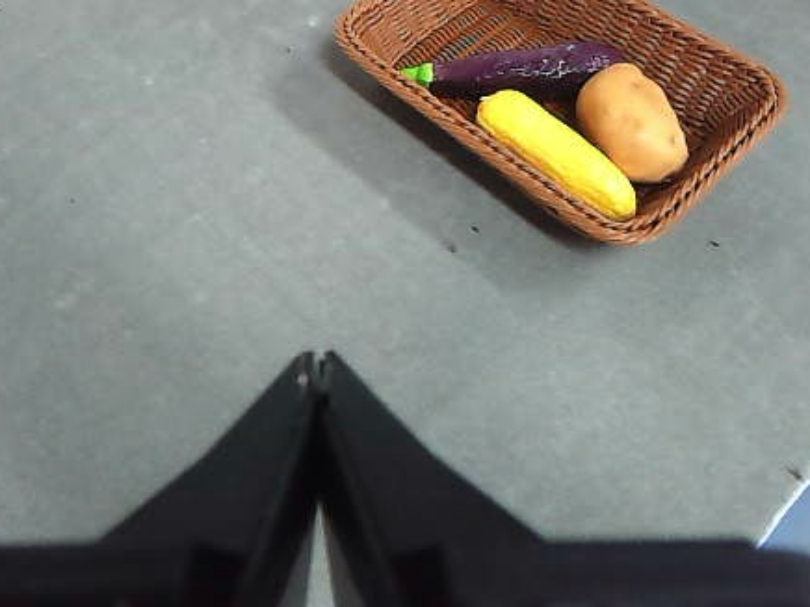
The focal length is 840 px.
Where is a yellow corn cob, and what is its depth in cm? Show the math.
Position in the image: (511, 116)
Edge pixels: (485, 97), (635, 207)
Size in the image = sqrt((635 - 485)^2 + (207 - 97)^2) = 186 px
Actual size: about 13.2 cm
Depth = focal length * actual size / size in the image = 840 * 13.2 / 186 = 59.6 cm
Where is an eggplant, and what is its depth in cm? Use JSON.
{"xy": [548, 73], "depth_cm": 64.7}
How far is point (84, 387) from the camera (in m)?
0.569
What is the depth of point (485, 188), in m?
0.638
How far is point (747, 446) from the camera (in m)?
0.517
